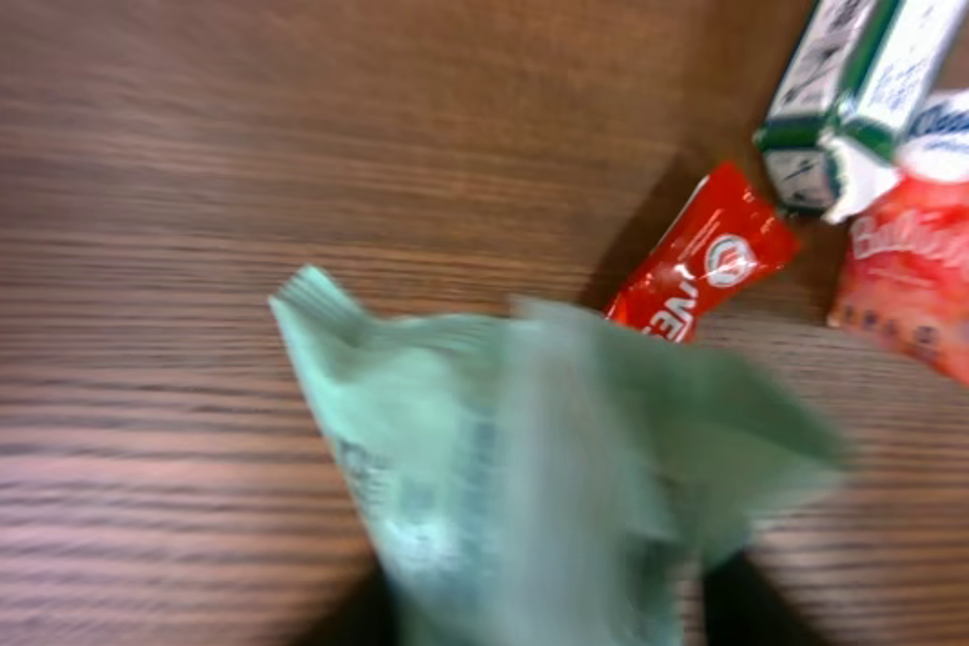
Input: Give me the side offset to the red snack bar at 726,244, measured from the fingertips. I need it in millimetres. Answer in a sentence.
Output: Seen from the wrist camera, the red snack bar at 726,244 is offset from the fingertips by 42 mm to the right.
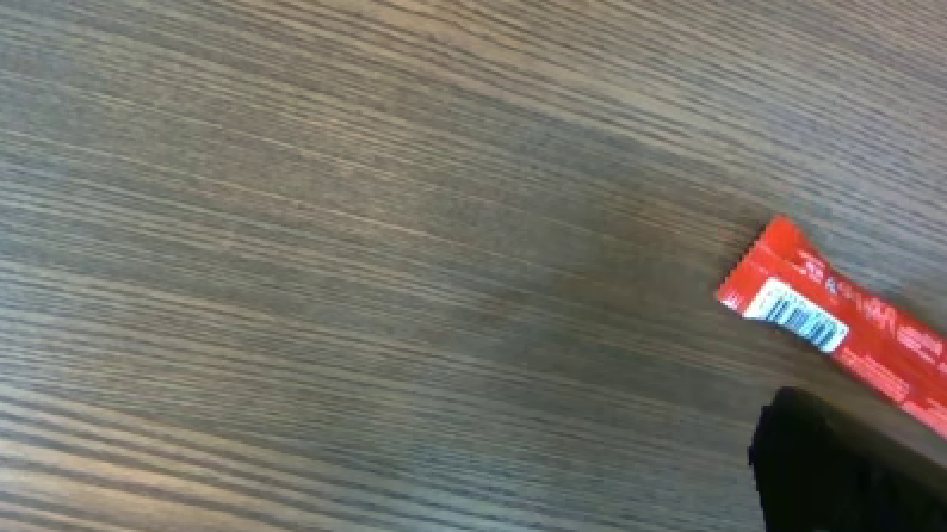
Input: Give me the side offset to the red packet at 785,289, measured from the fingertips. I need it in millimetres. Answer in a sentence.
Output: Seen from the wrist camera, the red packet is offset from the fingertips by 138 mm to the right.
